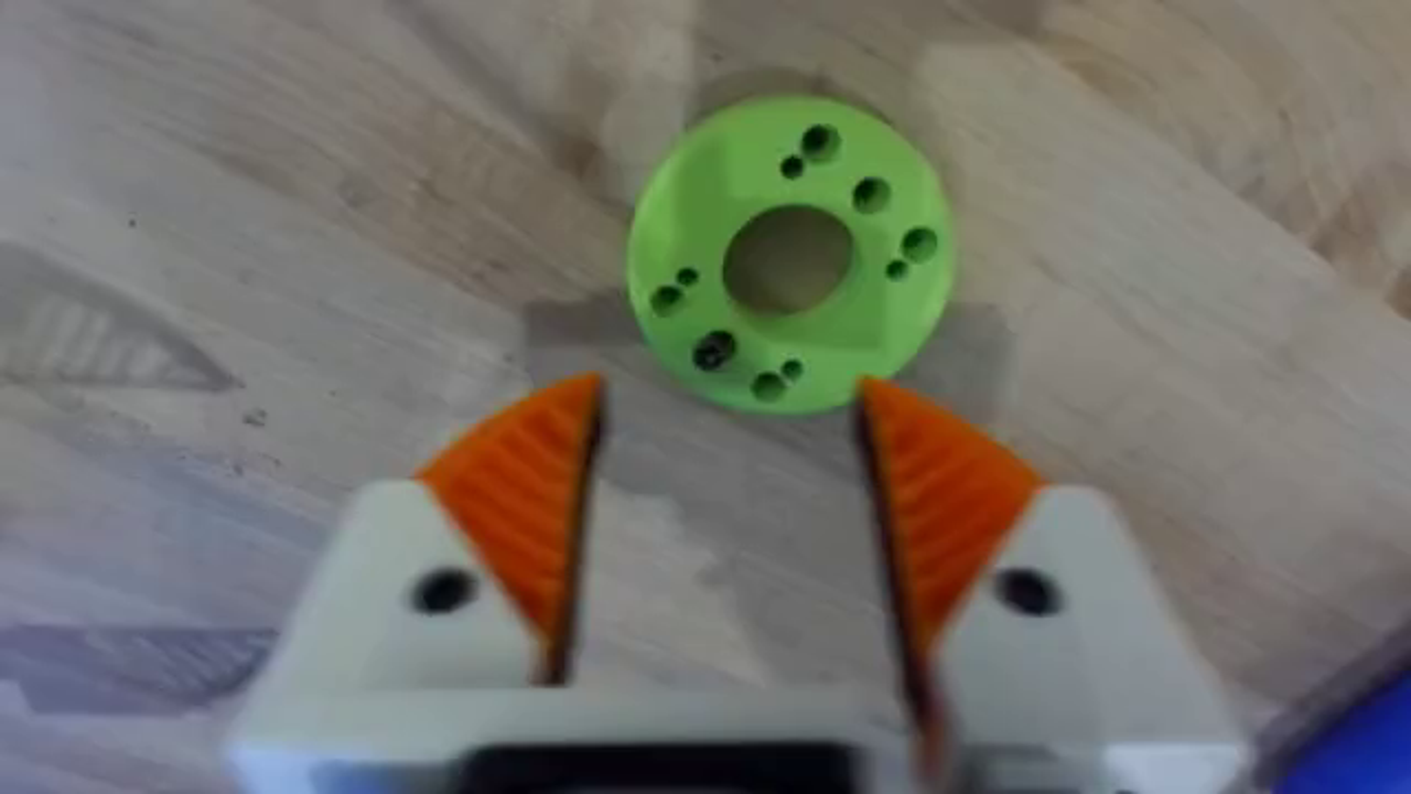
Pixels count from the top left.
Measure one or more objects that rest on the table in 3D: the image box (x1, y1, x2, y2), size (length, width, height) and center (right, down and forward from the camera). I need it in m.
green plastic ring: [628, 97, 955, 415], [0.087, 0.086, 0.021], [0.023, -0.039, 0.228] m

